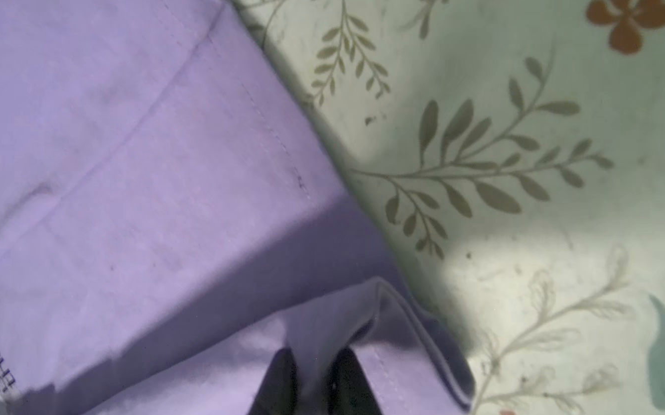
Q1. How far does the camera sit from the point at 491,354 in cm?
A1. 12.0 centimeters

Q2. Along the camera's optical axis, how much farther is the point at 85,208 than the point at 555,74 in cm?
A2. 6.1 centimeters

Q3. Is the point at 405,155 farther from the camera than the point at 298,263, or is it the other way around?
A3. the point at 298,263

Q4. Not the pixel distance, the real one: how far is the point at 298,263 from the point at 59,247 in cm?
A4. 12.8 centimeters

Q5. Of the point at 59,247 and the point at 546,362, which sits deeper in the scene?
A5. the point at 59,247

